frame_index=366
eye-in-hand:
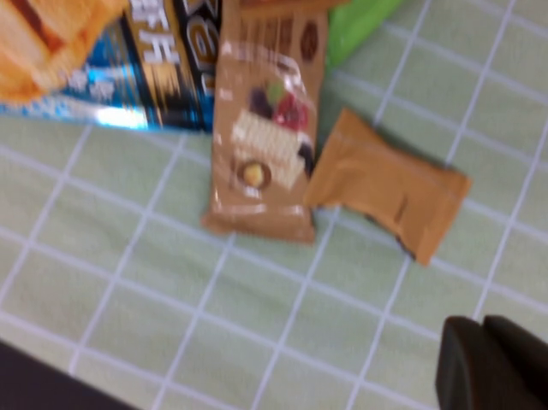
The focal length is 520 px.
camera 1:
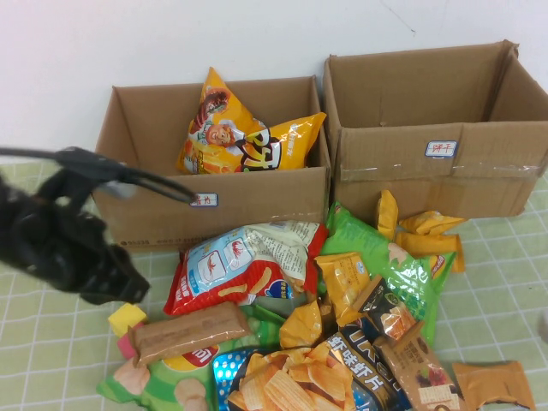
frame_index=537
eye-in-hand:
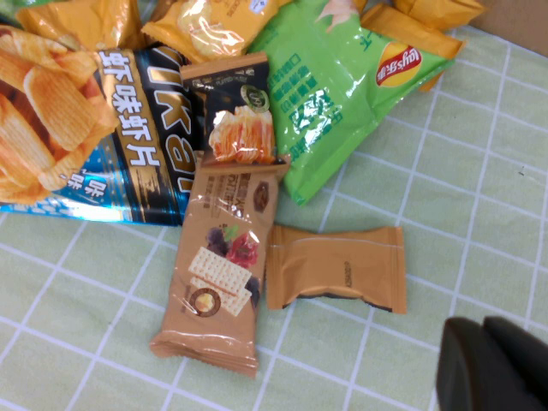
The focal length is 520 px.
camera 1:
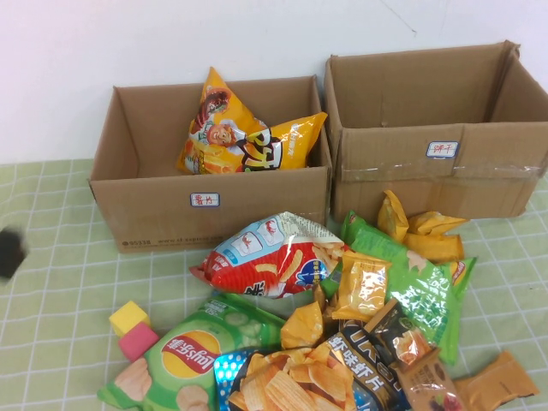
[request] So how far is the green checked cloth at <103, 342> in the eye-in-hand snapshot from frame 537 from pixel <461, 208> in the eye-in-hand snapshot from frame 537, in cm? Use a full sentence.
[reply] Pixel <461, 208> in the eye-in-hand snapshot from frame 537 lies at a distance from the green checked cloth at <103, 342> in the eye-in-hand snapshot from frame 537 of about 24.6 centimeters.
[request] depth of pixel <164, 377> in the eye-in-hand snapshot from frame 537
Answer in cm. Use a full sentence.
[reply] Measured from the camera, pixel <164, 377> in the eye-in-hand snapshot from frame 537 is 28.9 centimeters away.
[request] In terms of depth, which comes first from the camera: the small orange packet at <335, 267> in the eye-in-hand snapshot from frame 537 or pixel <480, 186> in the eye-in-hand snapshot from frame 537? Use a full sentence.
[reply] Comparing the small orange packet at <335, 267> in the eye-in-hand snapshot from frame 537 with pixel <480, 186> in the eye-in-hand snapshot from frame 537, the nearer to the camera is the small orange packet at <335, 267> in the eye-in-hand snapshot from frame 537.
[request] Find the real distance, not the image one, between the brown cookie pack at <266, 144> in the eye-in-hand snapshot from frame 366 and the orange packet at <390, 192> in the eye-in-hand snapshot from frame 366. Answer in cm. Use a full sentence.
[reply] The actual distance between the brown cookie pack at <266, 144> in the eye-in-hand snapshot from frame 366 and the orange packet at <390, 192> in the eye-in-hand snapshot from frame 366 is close to 6.8 centimeters.
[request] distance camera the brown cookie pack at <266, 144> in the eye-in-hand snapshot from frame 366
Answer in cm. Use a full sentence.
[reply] Looking through the camera, the brown cookie pack at <266, 144> in the eye-in-hand snapshot from frame 366 is about 26.2 centimeters away.
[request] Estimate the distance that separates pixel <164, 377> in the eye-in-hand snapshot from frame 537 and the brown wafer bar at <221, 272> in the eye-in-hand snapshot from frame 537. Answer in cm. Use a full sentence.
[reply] Pixel <164, 377> in the eye-in-hand snapshot from frame 537 and the brown wafer bar at <221, 272> in the eye-in-hand snapshot from frame 537 sit about 6.5 centimeters from each other.
